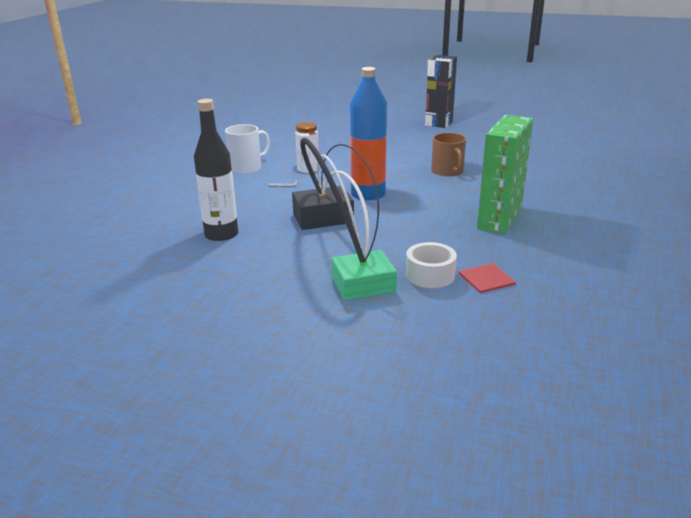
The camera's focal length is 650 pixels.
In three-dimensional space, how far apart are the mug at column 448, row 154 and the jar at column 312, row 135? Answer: ~0.36 m
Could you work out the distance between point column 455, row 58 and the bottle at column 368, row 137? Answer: ~0.67 m
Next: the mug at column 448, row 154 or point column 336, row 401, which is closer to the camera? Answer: point column 336, row 401
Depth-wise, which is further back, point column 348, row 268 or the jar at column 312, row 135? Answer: the jar at column 312, row 135
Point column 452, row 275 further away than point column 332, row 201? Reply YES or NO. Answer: NO
